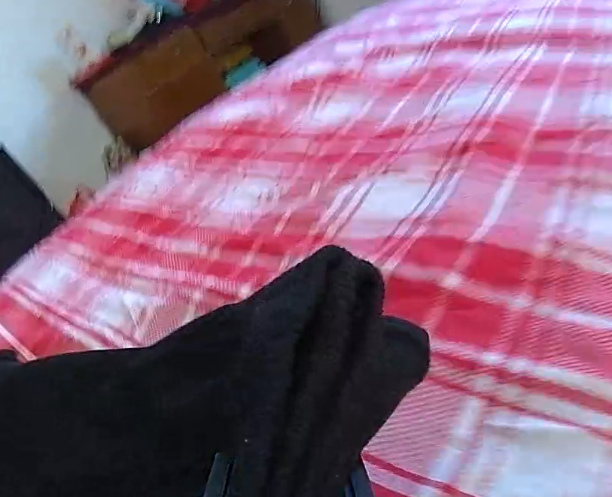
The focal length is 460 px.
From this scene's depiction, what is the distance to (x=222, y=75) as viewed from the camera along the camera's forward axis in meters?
1.909

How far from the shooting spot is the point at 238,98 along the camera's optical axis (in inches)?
26.91

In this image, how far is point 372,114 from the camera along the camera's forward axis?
0.478 m

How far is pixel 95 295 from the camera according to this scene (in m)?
0.386

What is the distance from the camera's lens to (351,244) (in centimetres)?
30.1

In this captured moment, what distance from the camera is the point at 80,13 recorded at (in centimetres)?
188.4

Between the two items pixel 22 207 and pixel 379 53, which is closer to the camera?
pixel 379 53

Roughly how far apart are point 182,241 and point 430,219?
221 mm

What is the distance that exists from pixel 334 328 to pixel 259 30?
2.318 metres

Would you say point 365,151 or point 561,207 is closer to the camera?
point 561,207

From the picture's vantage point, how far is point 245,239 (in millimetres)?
363

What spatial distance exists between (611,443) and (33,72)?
91.46 inches

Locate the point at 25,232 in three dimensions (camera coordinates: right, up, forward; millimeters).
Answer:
(-1138, 115, 1652)

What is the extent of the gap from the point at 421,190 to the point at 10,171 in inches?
76.26

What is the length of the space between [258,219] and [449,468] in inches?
10.49

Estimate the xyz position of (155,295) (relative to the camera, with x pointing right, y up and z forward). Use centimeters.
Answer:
(-11.8, -3.4, 35.0)

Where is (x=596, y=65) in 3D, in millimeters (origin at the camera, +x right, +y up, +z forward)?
(309, 216, 401)

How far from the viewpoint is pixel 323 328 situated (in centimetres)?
11.2

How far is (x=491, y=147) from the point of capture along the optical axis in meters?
0.336

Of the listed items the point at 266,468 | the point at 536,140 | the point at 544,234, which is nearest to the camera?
the point at 266,468

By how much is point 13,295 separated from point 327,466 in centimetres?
51.5

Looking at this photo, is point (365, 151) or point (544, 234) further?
point (365, 151)

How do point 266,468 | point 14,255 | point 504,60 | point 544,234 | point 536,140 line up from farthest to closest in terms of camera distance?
point 14,255 > point 504,60 > point 536,140 > point 544,234 > point 266,468
